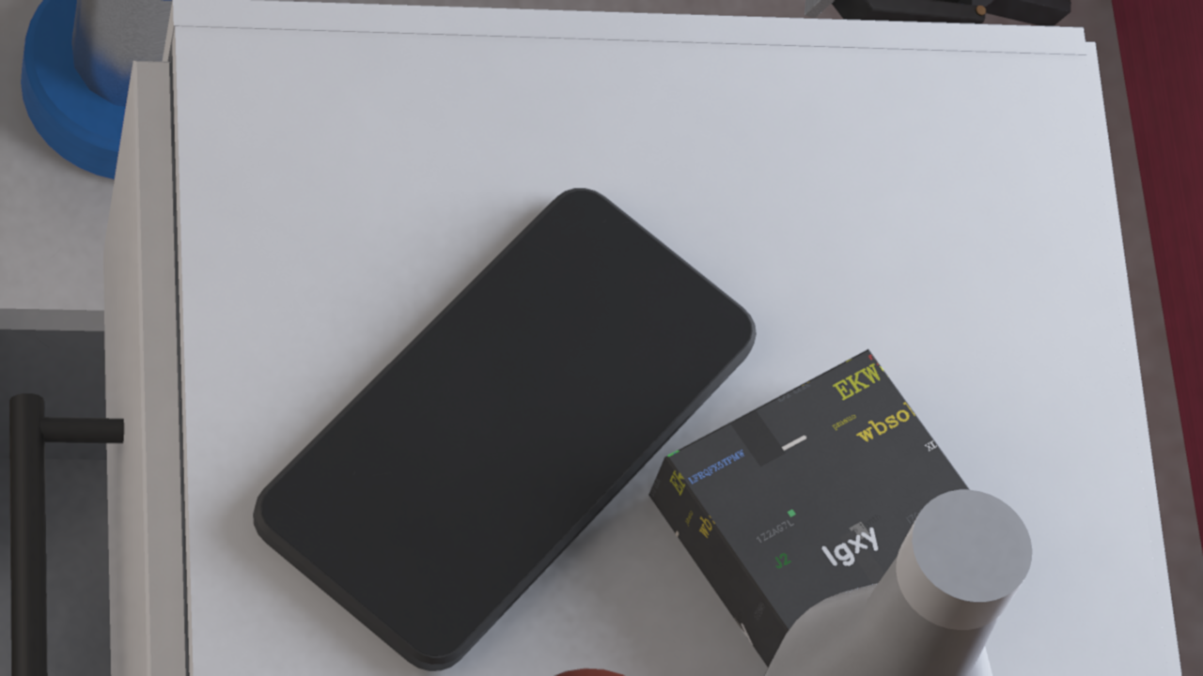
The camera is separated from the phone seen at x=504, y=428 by 4.3 feet.
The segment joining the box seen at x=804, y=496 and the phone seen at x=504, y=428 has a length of 0.3 feet.
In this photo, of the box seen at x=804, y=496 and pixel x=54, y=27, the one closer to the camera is the box seen at x=804, y=496.
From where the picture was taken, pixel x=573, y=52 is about 4.6 feet away.
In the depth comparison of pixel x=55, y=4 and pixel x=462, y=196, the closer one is pixel x=462, y=196.
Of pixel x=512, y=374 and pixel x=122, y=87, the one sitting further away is pixel x=122, y=87.
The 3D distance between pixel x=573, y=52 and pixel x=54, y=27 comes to 2.6 feet.
